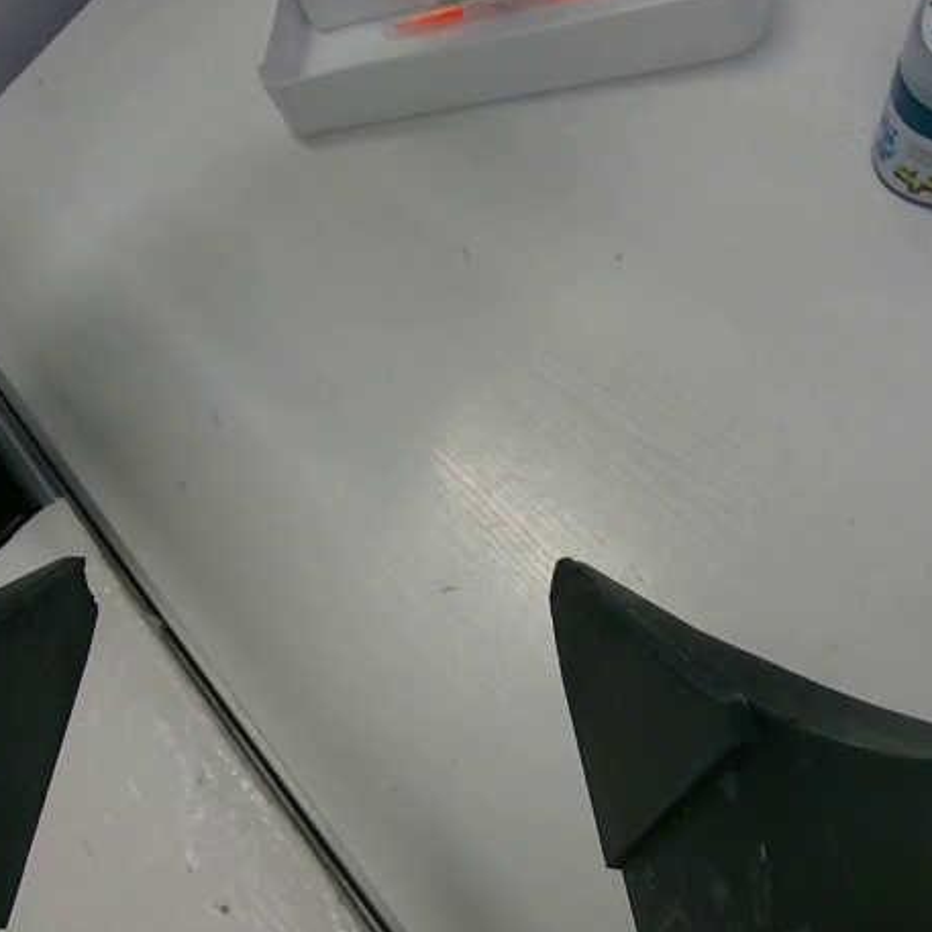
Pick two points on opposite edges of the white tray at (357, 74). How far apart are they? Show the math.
Actual span ≈ 24.0 cm
Edge pixels: (264, 63), (700, 63)
Span in pixels = 700 − 264 = 436 px
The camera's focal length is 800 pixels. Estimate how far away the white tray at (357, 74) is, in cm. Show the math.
Distance = focal length × actual span ÷ span in pixels = 800 × 24.0 ÷ 436 = 44.0 cm
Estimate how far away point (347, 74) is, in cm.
43.7
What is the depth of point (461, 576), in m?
0.356
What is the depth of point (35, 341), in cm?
51.5
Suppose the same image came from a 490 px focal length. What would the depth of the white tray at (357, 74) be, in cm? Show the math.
Distance = focal length × actual span ÷ span in pixels = 490 × 24.0 ÷ 436 = 27.0 cm
